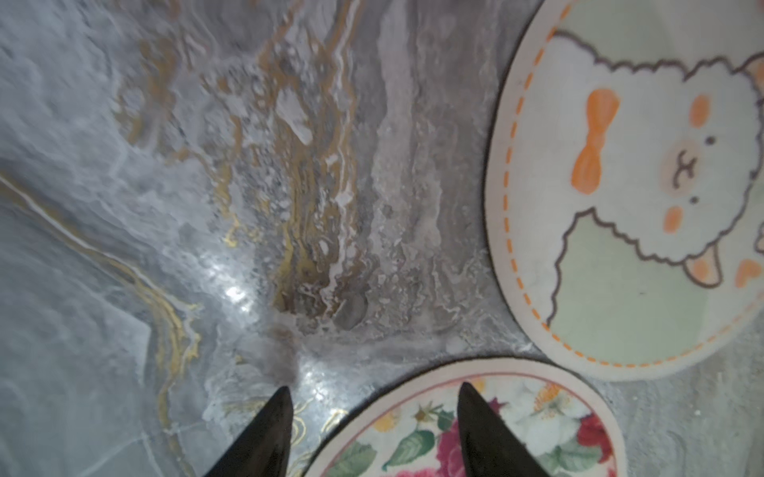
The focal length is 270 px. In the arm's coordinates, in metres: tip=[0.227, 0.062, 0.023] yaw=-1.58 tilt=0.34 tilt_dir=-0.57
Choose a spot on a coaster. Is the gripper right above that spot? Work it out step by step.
Coaster: pixel (624, 186)
Where the gripper would land: (371, 373)
Error right in the image ≈ 0.103 m
Error up in the image ≈ 0.068 m
Image right, in the arm's axes = (cos(yaw), sin(yaw)) = (cos(-1.58), sin(-1.58)) = (-0.009, -1.000)
Image up, in the arm's axes = (-sin(yaw), cos(yaw)) = (1.000, -0.009)
Move = error right * image right + error up * image up = 0.103 * (-0.009, -1.000) + 0.068 * (1.000, -0.009) = (0.067, -0.104) m
New position = tip + move = (0.227, 0.062) + (0.067, -0.104) = (0.294, -0.042) m
Length of the move = sqrt(0.067^2 + (-0.104)^2) = 0.124 m
Lined up (within 0.02 m)? 0.124 >= 0.02, so no
